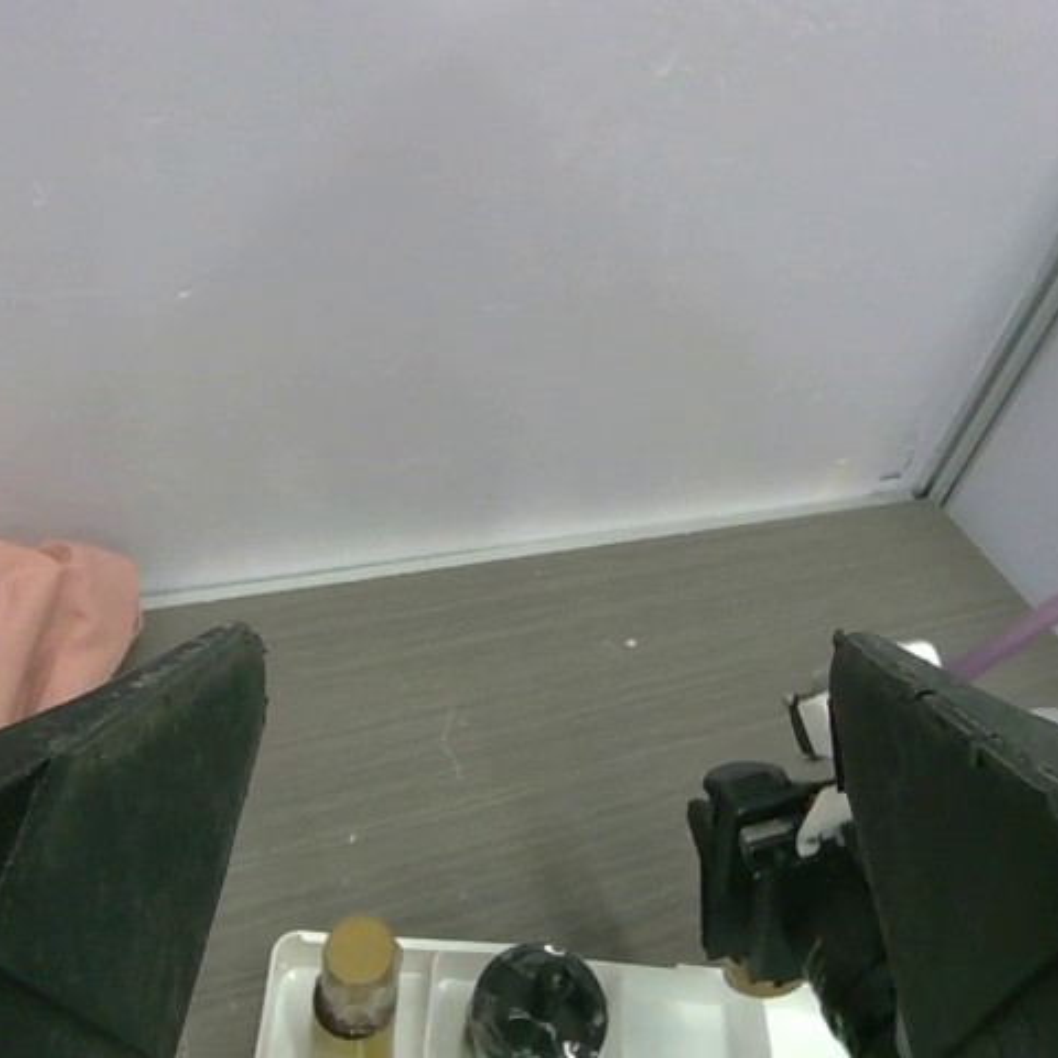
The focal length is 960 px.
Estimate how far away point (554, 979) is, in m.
0.419
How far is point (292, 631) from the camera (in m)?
0.687
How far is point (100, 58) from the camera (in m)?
0.463
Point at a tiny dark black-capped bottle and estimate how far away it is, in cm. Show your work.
Position in the image: (538, 1001)
Opposite edges: (472, 1000), (605, 1000)
Apparent size = 605 - 472 = 133 px
True size ≈ 5.9 cm
Distance from the camera = focal length · true size / apparent size = 960 · 5.9 / 133 = 42.6 cm
